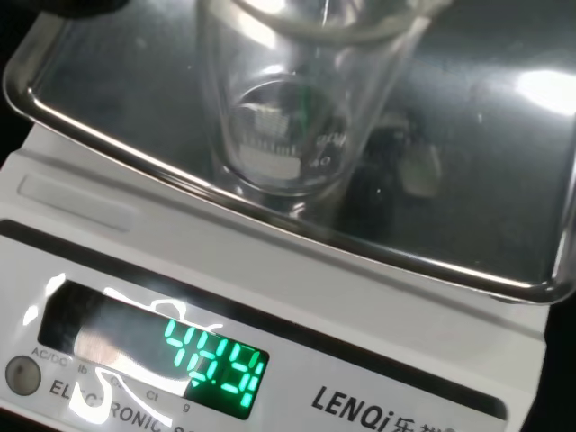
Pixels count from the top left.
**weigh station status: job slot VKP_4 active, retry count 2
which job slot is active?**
VKP_4

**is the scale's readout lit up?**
Yes, it's lit

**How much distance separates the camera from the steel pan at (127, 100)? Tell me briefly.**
It's roughly 177 millimetres from the lens.

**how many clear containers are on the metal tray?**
Just one

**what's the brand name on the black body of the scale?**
The scale's body is white, not black, and the brand on it is LENQi.

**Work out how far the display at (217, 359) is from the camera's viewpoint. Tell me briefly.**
It's roughly 186 millimetres from the lens.

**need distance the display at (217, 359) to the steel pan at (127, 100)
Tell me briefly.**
~90 millimetres

